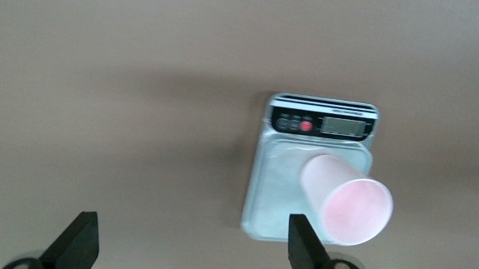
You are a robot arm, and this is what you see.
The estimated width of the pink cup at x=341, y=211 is 0.07 meters.
